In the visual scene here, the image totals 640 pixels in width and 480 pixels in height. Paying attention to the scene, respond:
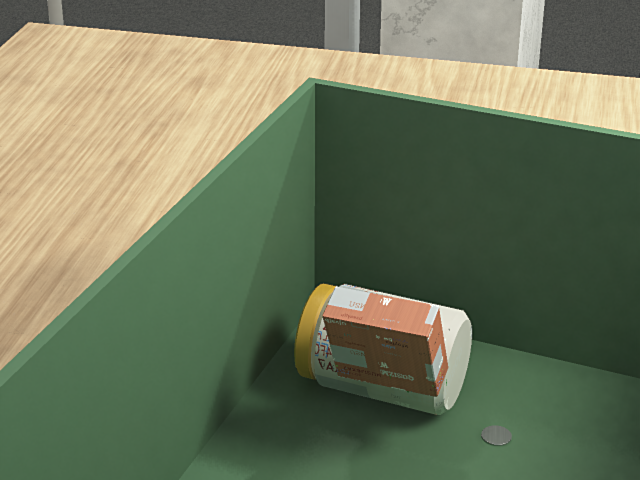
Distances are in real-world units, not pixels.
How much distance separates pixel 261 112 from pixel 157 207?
0.822 feet

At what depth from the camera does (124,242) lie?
132.6cm

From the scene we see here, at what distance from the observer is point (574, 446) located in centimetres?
105.3

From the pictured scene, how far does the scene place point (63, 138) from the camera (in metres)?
1.524

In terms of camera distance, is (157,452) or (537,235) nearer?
(157,452)

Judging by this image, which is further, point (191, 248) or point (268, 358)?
point (268, 358)

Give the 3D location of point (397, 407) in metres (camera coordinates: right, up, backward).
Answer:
(0.063, -0.136, -1.095)

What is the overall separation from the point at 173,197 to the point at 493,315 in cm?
40.5

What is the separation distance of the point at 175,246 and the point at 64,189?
52.1 centimetres

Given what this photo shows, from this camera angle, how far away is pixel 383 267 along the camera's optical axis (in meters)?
1.179

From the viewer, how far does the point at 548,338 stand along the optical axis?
3.764 ft

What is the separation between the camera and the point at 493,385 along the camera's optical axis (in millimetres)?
1121

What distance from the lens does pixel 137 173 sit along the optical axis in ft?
4.762

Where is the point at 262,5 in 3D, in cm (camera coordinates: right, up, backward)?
(-18.5, 75.5, -435.3)

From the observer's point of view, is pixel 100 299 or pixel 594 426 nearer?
pixel 100 299

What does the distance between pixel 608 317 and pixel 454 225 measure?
147 mm

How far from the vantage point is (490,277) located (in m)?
1.141

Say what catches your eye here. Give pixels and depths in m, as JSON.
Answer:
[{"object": "coin", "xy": [496, 435], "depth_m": 1.061}]
